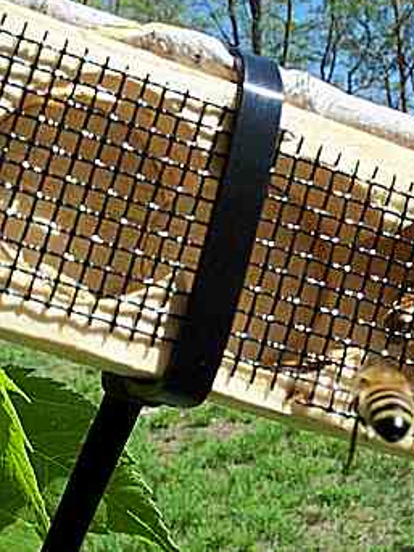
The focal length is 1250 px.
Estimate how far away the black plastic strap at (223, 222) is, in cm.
11.8
